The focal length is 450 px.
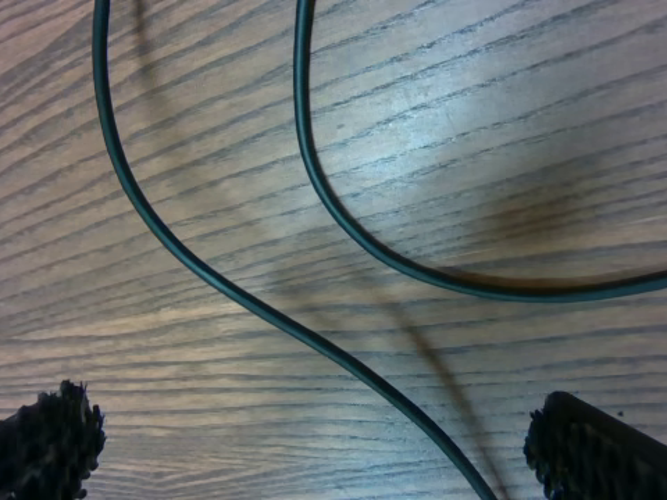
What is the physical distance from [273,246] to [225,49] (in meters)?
0.072

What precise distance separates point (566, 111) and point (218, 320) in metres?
0.140

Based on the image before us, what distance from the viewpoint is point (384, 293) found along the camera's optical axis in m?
0.158

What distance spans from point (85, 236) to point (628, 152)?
0.199 m

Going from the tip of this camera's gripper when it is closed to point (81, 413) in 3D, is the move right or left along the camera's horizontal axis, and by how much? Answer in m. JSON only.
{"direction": "left", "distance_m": 0.047}

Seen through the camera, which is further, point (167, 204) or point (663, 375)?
point (167, 204)

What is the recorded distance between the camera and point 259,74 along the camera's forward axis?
155mm

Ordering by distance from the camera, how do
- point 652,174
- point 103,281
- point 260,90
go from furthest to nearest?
point 103,281 > point 260,90 > point 652,174

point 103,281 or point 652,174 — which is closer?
point 652,174

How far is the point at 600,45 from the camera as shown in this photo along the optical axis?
0.129 m

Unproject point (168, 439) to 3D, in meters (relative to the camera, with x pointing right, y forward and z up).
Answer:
(-0.072, 0.194, -0.083)

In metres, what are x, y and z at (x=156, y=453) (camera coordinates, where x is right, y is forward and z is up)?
(-0.079, 0.198, -0.090)

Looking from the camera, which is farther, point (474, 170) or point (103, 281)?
point (103, 281)

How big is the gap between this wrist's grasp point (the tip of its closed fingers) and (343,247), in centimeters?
7.3

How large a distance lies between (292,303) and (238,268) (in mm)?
25

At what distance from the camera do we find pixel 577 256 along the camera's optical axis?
0.140 metres

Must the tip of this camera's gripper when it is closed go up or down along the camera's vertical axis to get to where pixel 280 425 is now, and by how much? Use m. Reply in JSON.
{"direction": "down", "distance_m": 0.035}

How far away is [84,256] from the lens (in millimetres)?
188

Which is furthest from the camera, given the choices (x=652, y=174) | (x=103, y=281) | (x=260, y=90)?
(x=103, y=281)

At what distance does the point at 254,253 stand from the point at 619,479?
12.6 cm

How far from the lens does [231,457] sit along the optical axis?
7.38 inches

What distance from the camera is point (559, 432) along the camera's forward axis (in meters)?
0.089

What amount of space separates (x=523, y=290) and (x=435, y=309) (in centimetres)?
2.8

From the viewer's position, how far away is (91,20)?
168 millimetres

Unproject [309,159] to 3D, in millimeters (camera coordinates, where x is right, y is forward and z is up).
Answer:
(-8, 155, 31)

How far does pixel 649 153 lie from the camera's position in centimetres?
13.0

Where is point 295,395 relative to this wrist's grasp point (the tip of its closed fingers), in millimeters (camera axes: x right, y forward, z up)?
(-13, 80, -22)
